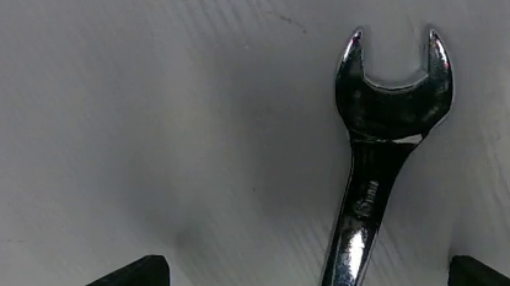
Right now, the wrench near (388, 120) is 0.051 metres from the gripper tips.
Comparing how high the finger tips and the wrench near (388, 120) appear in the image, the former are lower.
